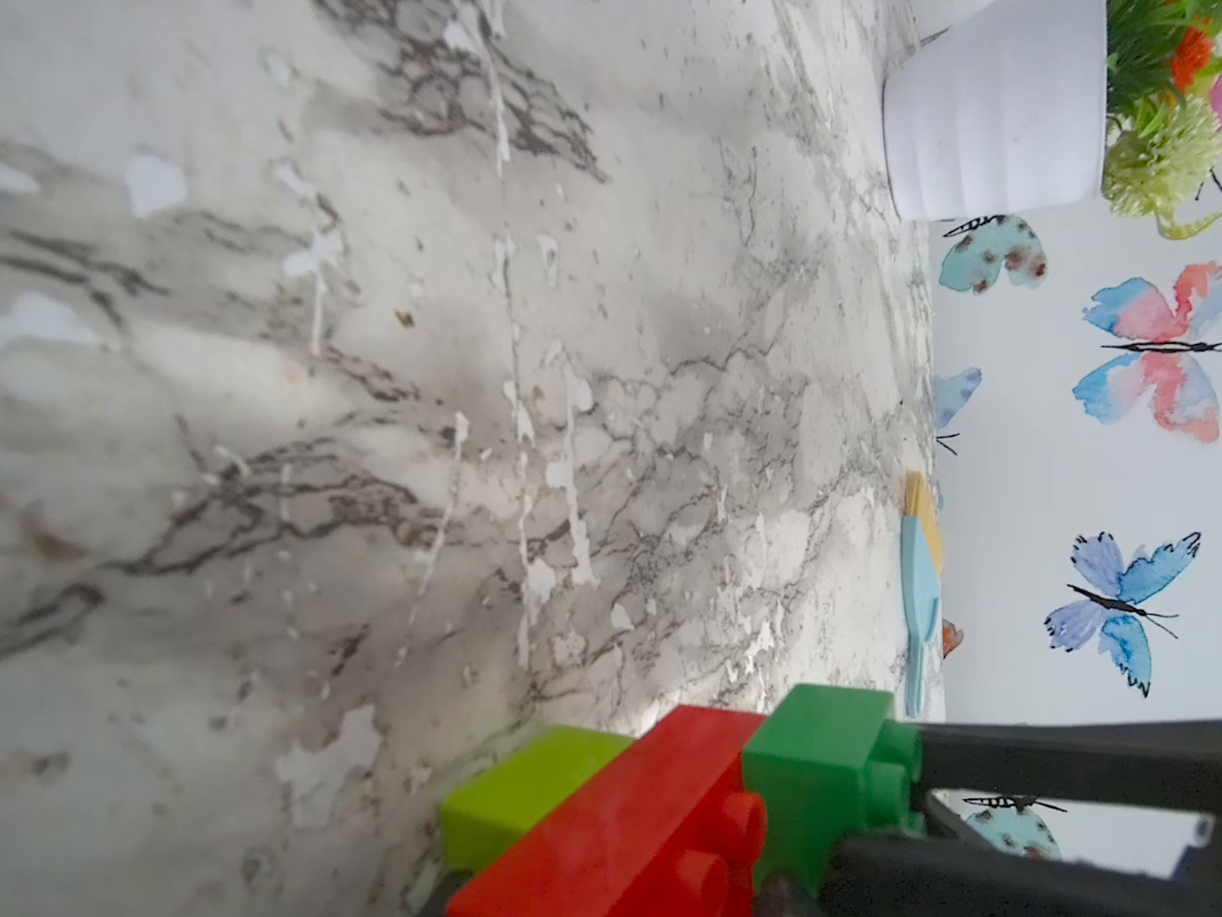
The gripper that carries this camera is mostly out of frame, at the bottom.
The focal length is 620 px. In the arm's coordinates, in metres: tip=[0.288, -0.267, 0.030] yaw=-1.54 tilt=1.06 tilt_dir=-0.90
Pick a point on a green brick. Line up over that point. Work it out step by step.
Green brick: at (526, 785)
Going straight down, the gripper lands at: (604, 897)
Offset right in the image ≈ -0.007 m
Offset up in the image ≈ 0.015 m
Image right, in the arm's axes = (cos(yaw), sin(yaw)) = (cos(-1.54), sin(-1.54)) = (0.031, -1.000)
Image up, in the arm's axes = (-sin(yaw), cos(yaw)) = (1.000, 0.031)
Move = offset right · image right + offset up · image up = -0.007 · (0.031, -1.000) + 0.015 · (1.000, 0.031) = (0.015, 0.007) m
Target = tip + move = (0.288, -0.267) + (0.015, 0.007) = (0.303, -0.260) m
Distance to move = √(0.015² + 0.007²) = 0.017 m
Lined up before moving (within 0.02 m)? 0.017 < 0.02, so yes
